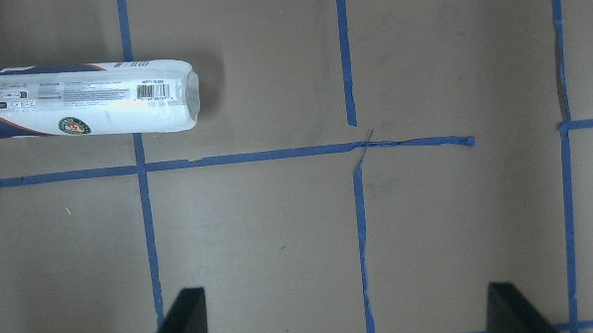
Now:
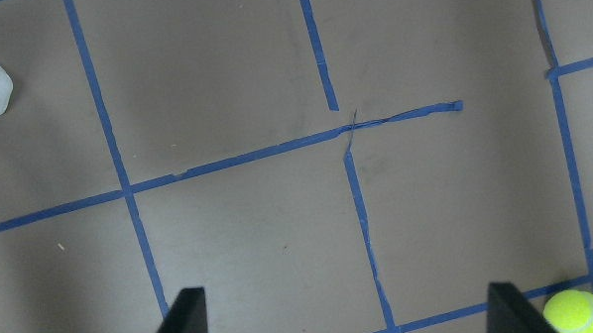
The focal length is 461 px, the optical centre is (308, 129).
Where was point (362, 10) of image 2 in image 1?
[395, 35]
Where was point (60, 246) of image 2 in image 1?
[67, 210]
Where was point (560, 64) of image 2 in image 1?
[573, 119]
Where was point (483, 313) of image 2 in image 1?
out of view
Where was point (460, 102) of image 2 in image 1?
[472, 138]
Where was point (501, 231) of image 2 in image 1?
[491, 267]
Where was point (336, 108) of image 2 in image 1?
[354, 124]
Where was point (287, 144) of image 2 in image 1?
[302, 149]
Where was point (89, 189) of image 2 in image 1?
[106, 161]
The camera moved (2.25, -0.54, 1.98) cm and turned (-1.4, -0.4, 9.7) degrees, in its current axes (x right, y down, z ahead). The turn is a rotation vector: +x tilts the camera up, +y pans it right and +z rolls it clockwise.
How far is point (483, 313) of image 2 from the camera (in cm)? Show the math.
In image 1: out of view, so can't triangulate
Estimated depth ≈ 52.6 cm
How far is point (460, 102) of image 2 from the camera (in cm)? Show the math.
In image 1: (472, 138)
Lens distortion: small
With the camera's turn undone = (472, 138) rotated by (1.4, 0.4, -9.7) degrees = (474, 99)
Disparity in x = 474 − 460 = 14 px
Pixels from centre = 474 − 308 = 166 px
Depth = (focal length × move right − pixels from centre × move ahead) / disparity = (461 × 2.25 − 166 × 1.98) / 14 = (1037.25 − 328.68) / 14 = 708.57 / 14 = 50.6 cm
